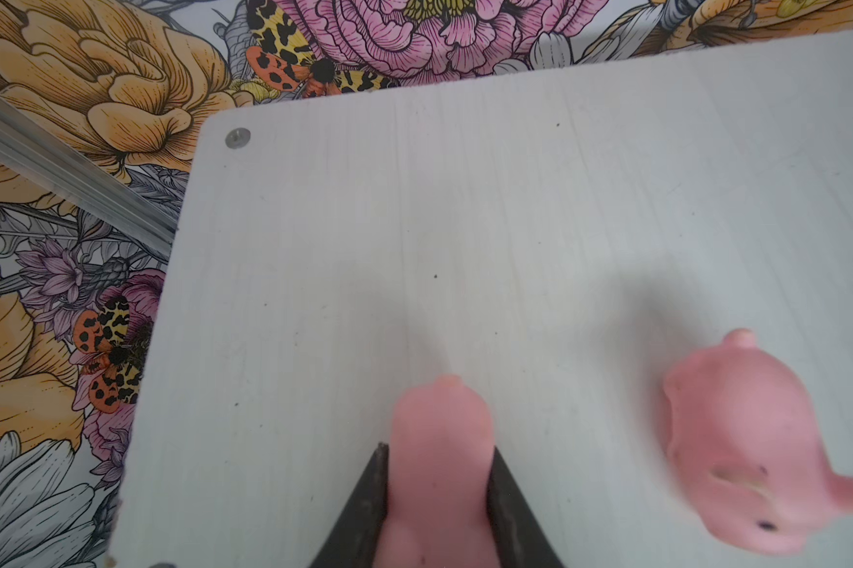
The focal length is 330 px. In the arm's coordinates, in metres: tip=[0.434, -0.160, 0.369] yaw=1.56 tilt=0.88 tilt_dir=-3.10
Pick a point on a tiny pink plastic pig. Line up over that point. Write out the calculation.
Tiny pink plastic pig: at (765, 490)
Spot straight below the gripper: (436, 466)
Error right in the image ≈ 0.076 m
Error up in the image ≈ -0.003 m
Image right, in the arm's axes = (cos(yaw), sin(yaw)) = (cos(1.56), sin(1.56)) = (0.011, 1.000)
Image up, in the arm's axes = (-sin(yaw), cos(yaw)) = (-1.000, 0.011)
Move = error right × image right + error up × image up = 0.076 × (0.011, 1.000) + (-0.003) × (-1.000, 0.011) = (0.004, 0.076) m
Goal = tip + move = (0.434, -0.160) + (0.004, 0.076) = (0.438, -0.084) m
Length of the move = √(0.004² + 0.076²) = 0.076 m
Already lined up (within 0.02 m)? 0.076 ≥ 0.02, so no
